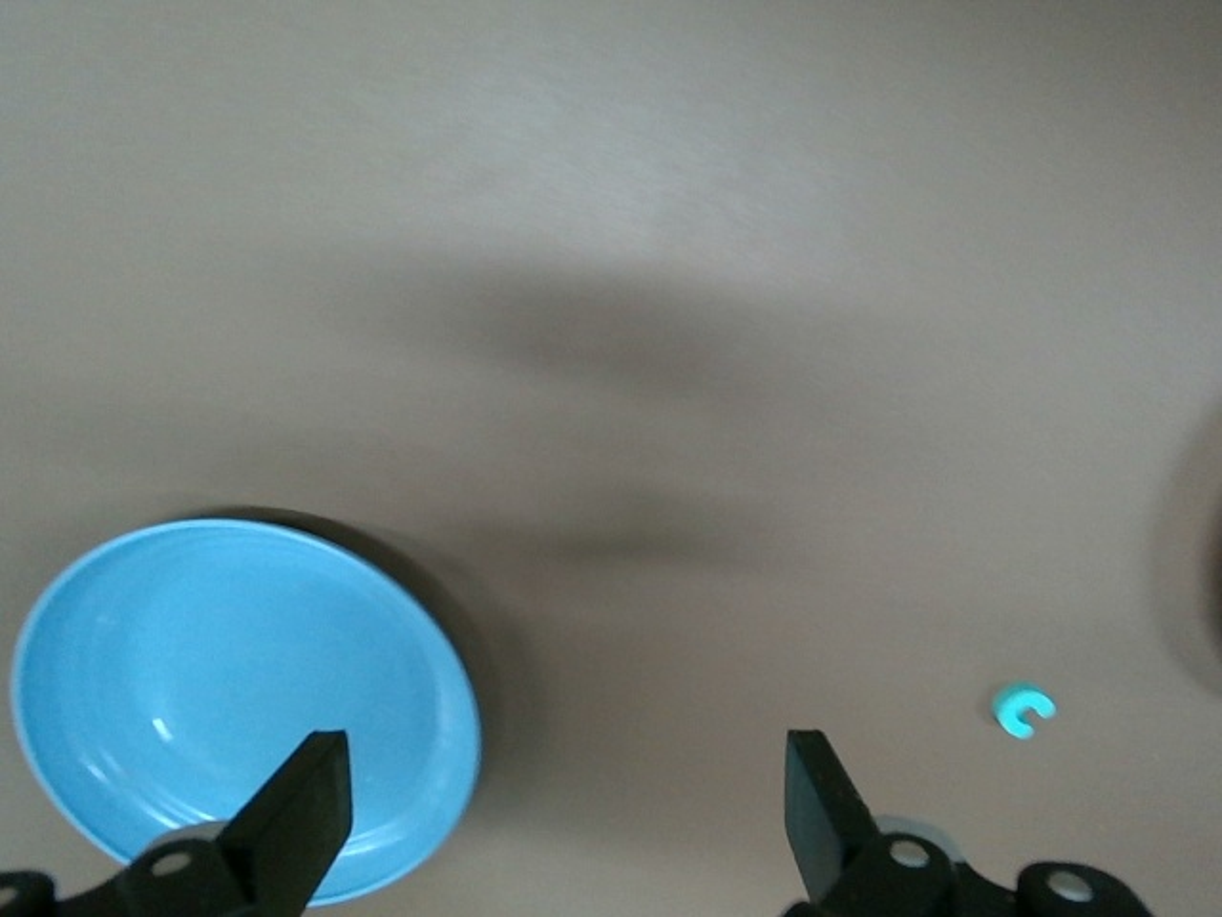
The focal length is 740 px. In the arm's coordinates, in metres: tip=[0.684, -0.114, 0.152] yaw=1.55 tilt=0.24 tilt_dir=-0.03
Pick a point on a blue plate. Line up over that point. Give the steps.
Blue plate: pixel (184, 654)
Where the gripper would land: (592, 490)
Error right in the image ≈ -0.186 m
Error up in the image ≈ -0.072 m
Image right, in the arm's axes = (cos(yaw), sin(yaw)) = (cos(1.55), sin(1.55)) = (0.021, 1.000)
Image up, in the arm's axes = (-sin(yaw), cos(yaw)) = (-1.000, 0.021)
Move = error right * image right + error up * image up = -0.186 * (0.021, 1.000) + (-0.072) * (-1.000, 0.021) = (0.068, -0.188) m
New position = tip + move = (0.684, -0.114) + (0.068, -0.188) = (0.752, -0.302) m
Distance to move = sqrt(0.068^2 + (-0.188)^2) = 0.200 m
Lined up before moving (within 0.02 m)? 0.200 >= 0.02, so no
